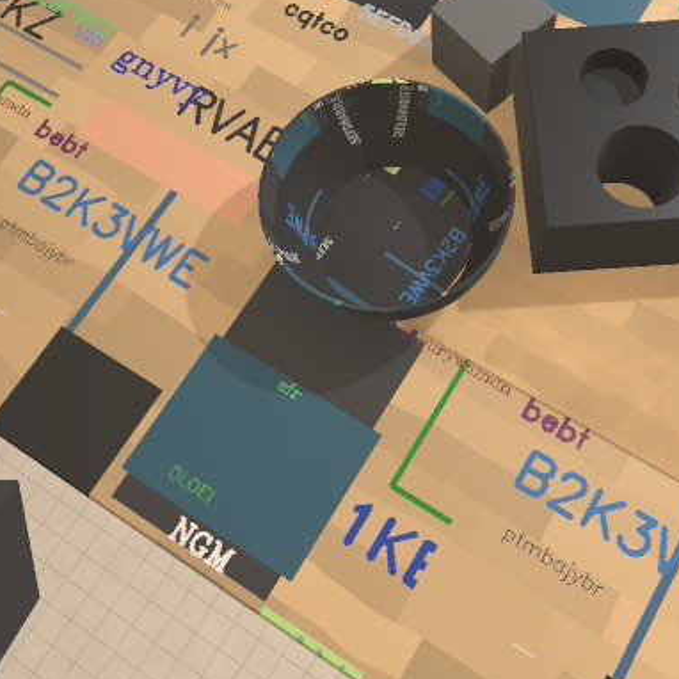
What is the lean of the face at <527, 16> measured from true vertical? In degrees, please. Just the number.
90
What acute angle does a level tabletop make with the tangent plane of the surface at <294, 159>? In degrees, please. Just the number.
78
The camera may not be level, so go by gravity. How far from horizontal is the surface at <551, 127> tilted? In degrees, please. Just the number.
0
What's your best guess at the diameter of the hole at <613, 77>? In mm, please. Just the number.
37
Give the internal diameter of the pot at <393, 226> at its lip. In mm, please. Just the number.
131
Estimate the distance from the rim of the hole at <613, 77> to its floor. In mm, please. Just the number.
18
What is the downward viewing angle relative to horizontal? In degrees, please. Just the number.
72
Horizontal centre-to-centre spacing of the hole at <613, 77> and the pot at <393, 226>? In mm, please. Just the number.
139
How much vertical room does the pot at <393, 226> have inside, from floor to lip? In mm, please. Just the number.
62
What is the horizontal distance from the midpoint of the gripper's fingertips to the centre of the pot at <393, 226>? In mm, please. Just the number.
188
